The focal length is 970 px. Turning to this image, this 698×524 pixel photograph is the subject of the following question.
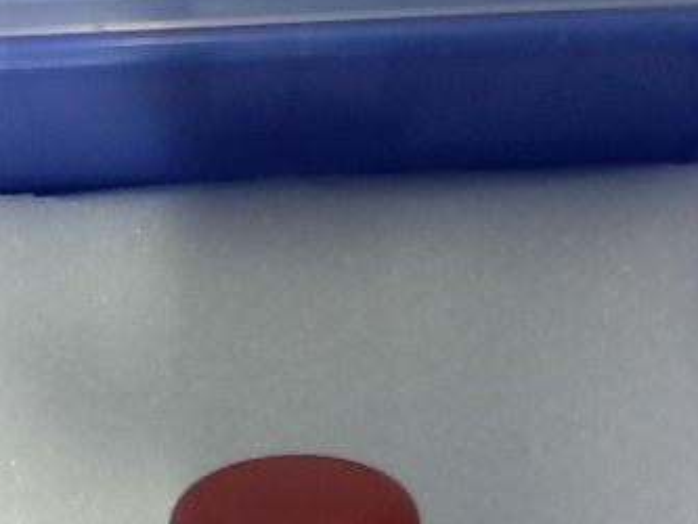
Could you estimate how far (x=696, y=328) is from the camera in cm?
19.5

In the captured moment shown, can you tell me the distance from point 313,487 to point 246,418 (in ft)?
0.143

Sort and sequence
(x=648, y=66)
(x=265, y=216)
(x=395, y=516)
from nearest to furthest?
(x=395, y=516)
(x=648, y=66)
(x=265, y=216)

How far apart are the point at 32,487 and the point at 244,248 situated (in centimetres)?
6.2

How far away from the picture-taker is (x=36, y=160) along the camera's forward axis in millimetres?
172

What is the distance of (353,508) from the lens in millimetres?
141

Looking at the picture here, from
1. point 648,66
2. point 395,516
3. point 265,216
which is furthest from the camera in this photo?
point 265,216

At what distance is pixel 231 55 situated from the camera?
0.146 m

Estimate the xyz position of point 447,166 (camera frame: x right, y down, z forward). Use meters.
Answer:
(0.018, -0.018, 0.187)

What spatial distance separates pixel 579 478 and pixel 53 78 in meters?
0.126

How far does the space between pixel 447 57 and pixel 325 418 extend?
0.075 metres

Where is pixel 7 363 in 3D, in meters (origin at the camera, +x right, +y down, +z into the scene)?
(-0.065, 0.019, 0.180)

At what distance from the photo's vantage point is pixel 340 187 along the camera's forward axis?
0.610ft

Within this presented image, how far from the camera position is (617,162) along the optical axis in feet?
0.631

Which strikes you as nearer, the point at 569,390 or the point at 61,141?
the point at 61,141

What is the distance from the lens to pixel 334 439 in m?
0.190

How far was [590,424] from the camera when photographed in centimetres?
19.6

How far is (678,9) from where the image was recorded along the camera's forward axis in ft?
0.500

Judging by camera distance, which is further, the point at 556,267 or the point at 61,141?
the point at 556,267

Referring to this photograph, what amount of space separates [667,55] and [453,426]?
0.079m

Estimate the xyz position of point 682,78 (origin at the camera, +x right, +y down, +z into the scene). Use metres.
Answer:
(0.054, -0.030, 0.165)

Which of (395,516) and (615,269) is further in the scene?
(615,269)

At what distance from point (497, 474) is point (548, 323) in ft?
0.103
